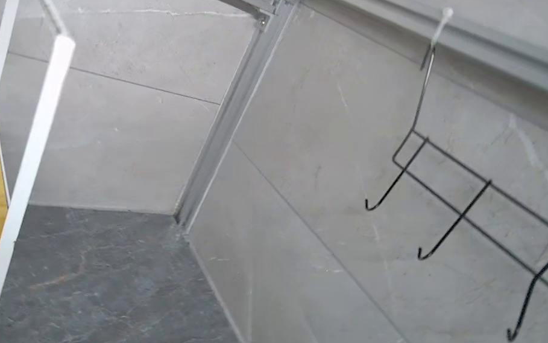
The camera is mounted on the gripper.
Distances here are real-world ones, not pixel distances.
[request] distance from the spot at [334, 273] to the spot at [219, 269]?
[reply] 25.5 cm
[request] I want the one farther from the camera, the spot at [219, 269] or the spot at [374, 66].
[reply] the spot at [219, 269]
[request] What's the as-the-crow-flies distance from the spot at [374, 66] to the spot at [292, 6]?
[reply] 19.4 cm
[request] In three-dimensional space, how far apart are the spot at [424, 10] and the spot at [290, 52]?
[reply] 23.2 cm
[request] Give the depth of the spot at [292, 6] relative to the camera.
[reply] 68.5 cm
